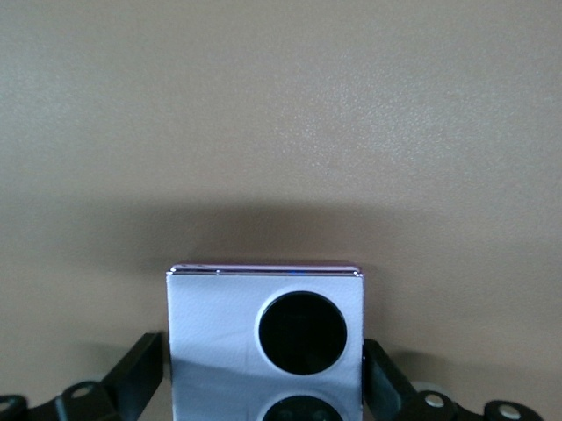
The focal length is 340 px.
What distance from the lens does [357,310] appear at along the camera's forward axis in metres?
0.121

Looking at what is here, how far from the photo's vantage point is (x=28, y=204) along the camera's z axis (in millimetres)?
142

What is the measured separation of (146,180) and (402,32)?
0.114m

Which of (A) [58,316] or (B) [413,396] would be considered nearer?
(B) [413,396]

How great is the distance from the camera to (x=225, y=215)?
0.448 ft

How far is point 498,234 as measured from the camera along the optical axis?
12.9 cm

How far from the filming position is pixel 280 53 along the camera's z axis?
0.129 metres

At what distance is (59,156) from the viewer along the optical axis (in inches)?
5.49

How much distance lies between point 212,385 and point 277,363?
27 mm

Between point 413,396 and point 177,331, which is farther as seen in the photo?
point 177,331

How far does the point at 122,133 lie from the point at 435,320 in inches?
5.74

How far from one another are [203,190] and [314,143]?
48 millimetres

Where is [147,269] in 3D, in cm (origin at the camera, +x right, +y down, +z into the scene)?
(-5.7, 2.3, 14.1)

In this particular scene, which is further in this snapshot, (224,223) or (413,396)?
(224,223)

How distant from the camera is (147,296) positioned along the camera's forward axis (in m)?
0.142

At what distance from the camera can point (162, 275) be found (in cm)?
14.1

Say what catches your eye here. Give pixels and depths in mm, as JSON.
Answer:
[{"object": "lavender phone", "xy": [266, 342], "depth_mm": 124}]

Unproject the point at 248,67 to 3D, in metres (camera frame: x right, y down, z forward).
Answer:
(-0.014, -0.056, 0.130)
